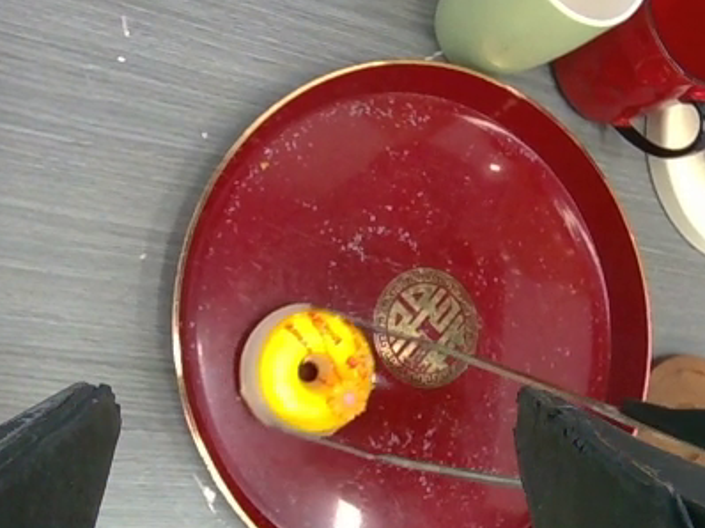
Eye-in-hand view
Prompt: The red mug at pixel (686, 45): how far in front of the fingers, along the direction the hand points?
Response: It's 32.6 cm.

Prompt: On which side, left or right, of the fingers is the red mug at pixel (686, 45)?
Response: The red mug at pixel (686, 45)? right.

Prompt: How far forward until the jaws are level with the red tray at pixel (402, 195)?
Response: The red tray at pixel (402, 195) is 23.1 cm ahead.

Prompt: how much do we shift the wrist sideways to center the fingers on the red tray at pixel (402, 195)
Response: It comes to 4.9 cm to the right.

